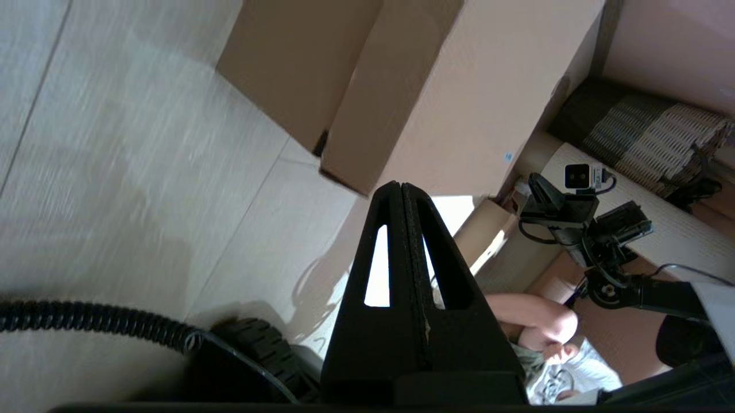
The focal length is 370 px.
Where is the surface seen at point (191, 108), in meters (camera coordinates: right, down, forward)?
(-0.134, -0.078, 0.281)

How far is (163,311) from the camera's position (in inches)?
14.74

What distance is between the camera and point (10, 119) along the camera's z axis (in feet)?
0.682

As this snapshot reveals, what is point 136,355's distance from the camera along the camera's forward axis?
380 millimetres

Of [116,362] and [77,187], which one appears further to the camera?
[116,362]

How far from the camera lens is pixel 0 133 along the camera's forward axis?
209 millimetres

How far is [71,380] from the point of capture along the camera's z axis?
337 millimetres

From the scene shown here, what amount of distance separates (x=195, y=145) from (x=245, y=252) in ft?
0.502

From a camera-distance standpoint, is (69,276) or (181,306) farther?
(181,306)

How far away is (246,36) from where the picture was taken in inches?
10.60

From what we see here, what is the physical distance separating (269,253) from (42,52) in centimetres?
29.2

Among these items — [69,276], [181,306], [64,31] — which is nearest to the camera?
[64,31]

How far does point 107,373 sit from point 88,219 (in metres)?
0.187

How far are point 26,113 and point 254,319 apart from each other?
1.155 feet

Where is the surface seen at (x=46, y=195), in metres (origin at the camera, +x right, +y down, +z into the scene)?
(-0.211, -0.011, 0.242)

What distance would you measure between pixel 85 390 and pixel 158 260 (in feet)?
0.502

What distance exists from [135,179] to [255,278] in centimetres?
21.2

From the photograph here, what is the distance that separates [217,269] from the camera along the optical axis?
40.1 centimetres

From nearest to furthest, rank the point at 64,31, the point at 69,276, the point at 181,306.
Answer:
the point at 64,31
the point at 69,276
the point at 181,306

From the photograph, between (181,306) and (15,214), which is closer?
(15,214)

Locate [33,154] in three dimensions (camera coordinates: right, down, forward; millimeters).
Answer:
(-203, -35, 224)

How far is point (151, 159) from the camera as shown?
0.281 m

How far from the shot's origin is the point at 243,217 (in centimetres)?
38.5
